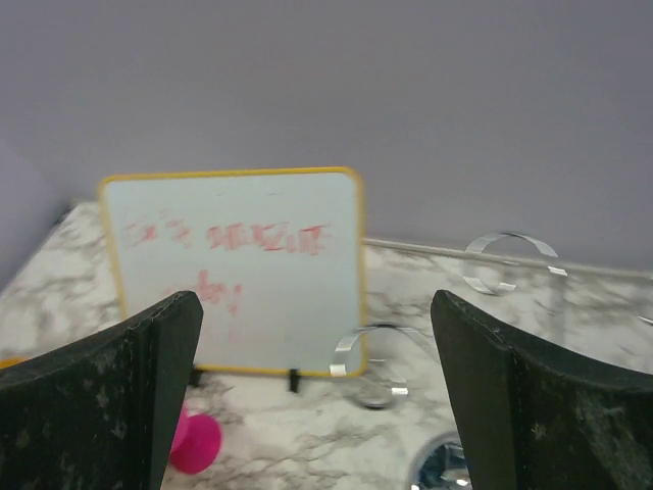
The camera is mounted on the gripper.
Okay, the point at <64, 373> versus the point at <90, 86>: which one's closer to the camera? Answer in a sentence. The point at <64, 373> is nearer.
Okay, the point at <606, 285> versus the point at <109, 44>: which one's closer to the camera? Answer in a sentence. The point at <109, 44> is nearer.
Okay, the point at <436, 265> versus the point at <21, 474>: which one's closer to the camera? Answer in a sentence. The point at <21, 474> is nearer.
